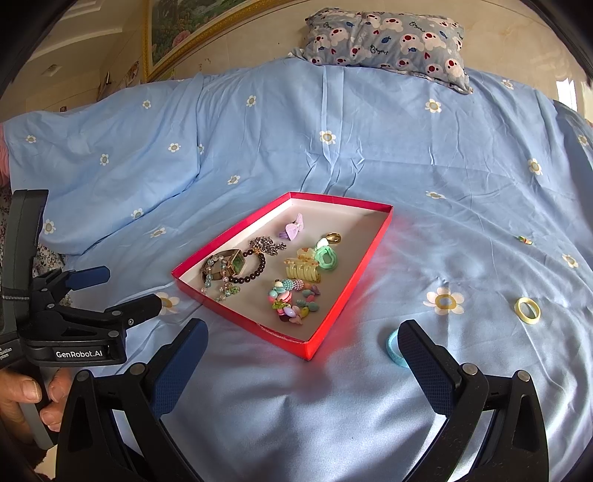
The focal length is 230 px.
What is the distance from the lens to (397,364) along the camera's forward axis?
5.83 inches

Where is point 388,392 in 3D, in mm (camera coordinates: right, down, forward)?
(60, 96, 128)

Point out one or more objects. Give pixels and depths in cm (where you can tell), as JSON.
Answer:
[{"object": "blue ring", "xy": [392, 346]}, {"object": "patterned pillow", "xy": [385, 40]}, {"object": "red tray", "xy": [352, 281], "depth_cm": 22.4}, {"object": "yellow ring", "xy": [527, 310]}]

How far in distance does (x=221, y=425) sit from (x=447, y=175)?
603 mm

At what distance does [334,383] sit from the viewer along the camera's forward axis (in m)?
0.14

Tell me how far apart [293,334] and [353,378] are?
0.245 feet

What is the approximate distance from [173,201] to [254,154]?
0.32 metres

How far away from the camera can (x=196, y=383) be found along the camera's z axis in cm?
15.2

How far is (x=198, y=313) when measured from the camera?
0.780 ft

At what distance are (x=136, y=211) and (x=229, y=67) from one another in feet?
2.80

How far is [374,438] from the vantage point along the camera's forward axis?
10.2 cm

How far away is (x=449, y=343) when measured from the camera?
158 millimetres

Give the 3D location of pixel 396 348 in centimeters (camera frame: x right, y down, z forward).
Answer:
(7.6, 7.6, 16.1)

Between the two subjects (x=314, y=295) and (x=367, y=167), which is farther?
(x=367, y=167)

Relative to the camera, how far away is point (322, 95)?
555mm

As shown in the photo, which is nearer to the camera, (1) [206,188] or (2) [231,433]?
(2) [231,433]

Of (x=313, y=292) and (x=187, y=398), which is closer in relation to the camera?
(x=187, y=398)

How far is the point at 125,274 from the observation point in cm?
31.0
